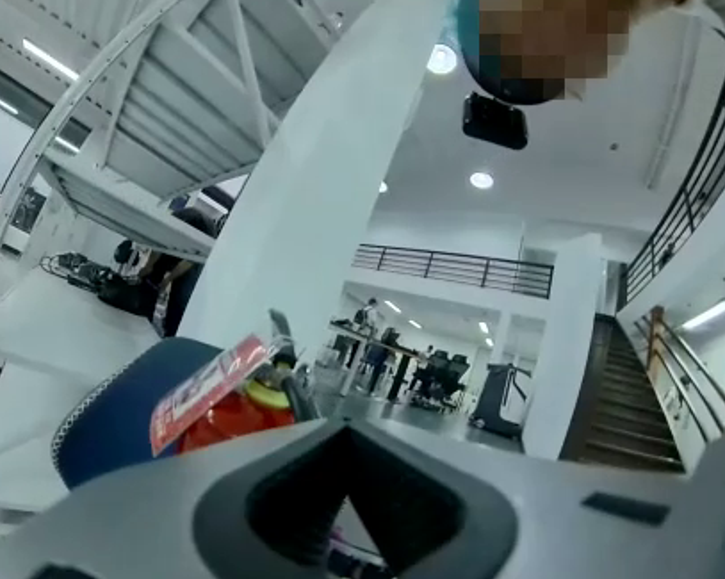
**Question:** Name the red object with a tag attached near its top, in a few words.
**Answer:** A fire extinguisher

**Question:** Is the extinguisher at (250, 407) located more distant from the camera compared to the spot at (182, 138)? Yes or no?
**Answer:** No

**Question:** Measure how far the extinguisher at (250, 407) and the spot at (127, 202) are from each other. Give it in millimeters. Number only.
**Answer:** 517

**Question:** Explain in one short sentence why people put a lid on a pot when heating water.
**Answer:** A lid traps heat and steam, so the water boils faster.

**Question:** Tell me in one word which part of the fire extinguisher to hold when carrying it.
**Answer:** Handle

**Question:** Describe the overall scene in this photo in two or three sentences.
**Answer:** This is a tilted view of a bright, white-walled indoor space with two levels, a railed balcony and a staircase on the right. Desks and dark chairs stand in the background, and someone is bent over on the left. In the foreground are a pale surface with a dark fitting, a red object with a label, and a dark blue rounded shape.

